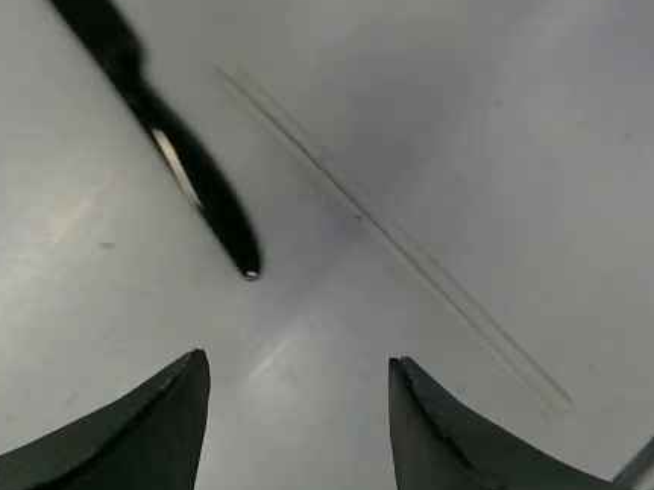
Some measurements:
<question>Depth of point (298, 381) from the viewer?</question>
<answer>It's 28 cm away.</answer>
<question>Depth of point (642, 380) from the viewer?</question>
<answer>It's 31 cm away.</answer>
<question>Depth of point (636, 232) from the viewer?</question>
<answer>It's 30 cm away.</answer>
